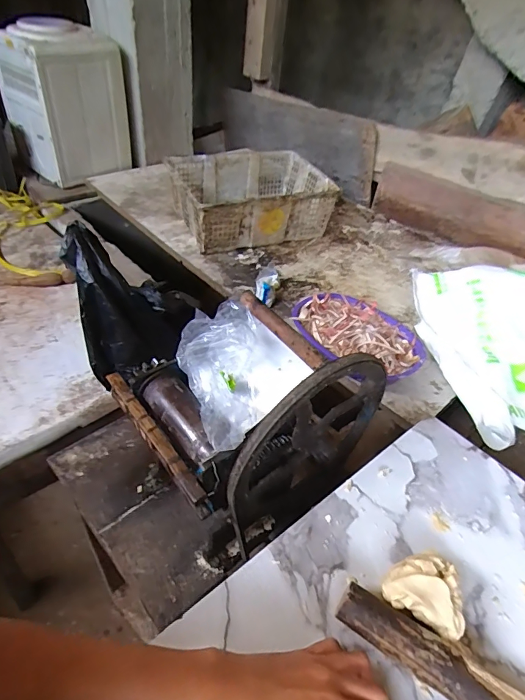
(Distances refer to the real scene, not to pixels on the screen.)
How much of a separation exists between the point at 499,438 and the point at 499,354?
19.0 cm

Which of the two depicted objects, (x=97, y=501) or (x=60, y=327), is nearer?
(x=97, y=501)

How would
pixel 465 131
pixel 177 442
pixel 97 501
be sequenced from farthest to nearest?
pixel 465 131, pixel 97 501, pixel 177 442

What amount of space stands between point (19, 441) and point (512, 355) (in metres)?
0.989

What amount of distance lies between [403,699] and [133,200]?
4.862ft

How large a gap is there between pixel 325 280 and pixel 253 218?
10.92 inches

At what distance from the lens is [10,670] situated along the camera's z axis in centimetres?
28.3

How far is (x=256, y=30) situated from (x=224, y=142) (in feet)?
1.711

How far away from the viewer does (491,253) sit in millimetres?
1273

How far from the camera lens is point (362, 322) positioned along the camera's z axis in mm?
964

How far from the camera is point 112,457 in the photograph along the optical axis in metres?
0.761

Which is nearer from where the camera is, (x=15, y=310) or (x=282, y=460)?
(x=282, y=460)

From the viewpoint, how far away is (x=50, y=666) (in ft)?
0.959

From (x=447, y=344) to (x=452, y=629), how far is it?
2.192 feet

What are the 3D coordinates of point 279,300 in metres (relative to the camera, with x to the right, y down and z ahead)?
(0.044, -0.129, 1.129)

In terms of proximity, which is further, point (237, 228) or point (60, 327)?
point (237, 228)

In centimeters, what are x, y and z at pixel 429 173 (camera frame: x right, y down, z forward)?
(54.7, -57.7, 141.0)

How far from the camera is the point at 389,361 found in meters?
0.890

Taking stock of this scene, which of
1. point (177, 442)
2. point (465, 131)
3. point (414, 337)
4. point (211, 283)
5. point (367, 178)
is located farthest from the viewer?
point (367, 178)

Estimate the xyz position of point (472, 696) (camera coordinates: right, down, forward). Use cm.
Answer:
(16.5, 27.2, 33.8)

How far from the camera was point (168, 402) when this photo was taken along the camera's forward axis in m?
0.559

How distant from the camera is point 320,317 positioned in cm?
98.0

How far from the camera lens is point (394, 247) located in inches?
55.16
